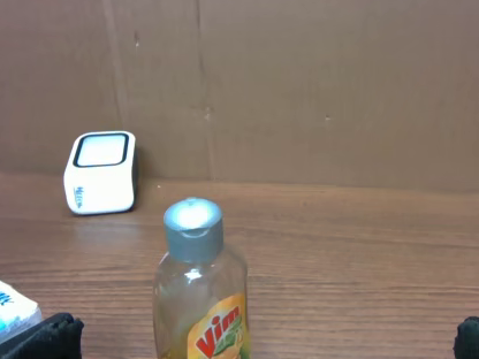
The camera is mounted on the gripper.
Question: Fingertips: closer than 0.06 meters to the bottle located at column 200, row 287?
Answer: no

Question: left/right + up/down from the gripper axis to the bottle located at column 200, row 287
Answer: left: 0.042 meters, down: 0.058 meters

